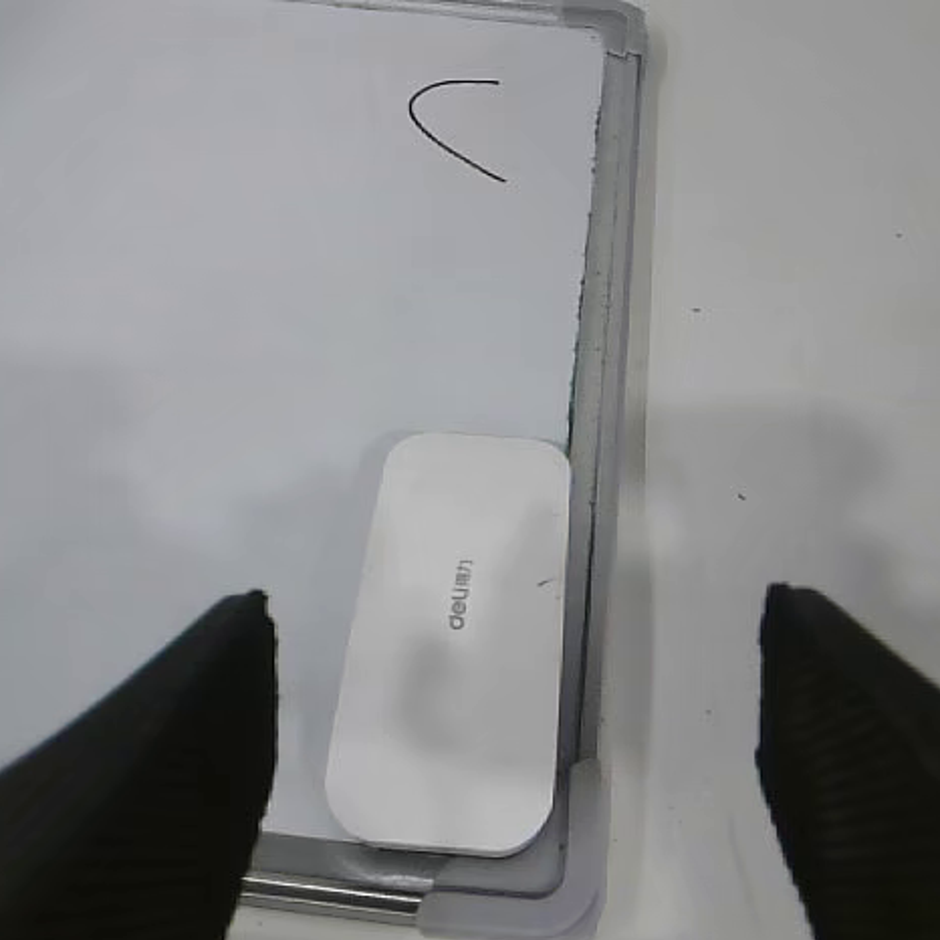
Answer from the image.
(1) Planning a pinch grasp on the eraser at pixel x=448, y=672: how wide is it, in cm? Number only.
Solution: 6.1
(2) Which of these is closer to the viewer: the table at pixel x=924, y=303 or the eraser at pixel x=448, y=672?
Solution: eraser
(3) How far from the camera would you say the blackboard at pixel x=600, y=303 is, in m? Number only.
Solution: 0.406
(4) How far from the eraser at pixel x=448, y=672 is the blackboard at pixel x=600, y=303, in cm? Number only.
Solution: 18.7
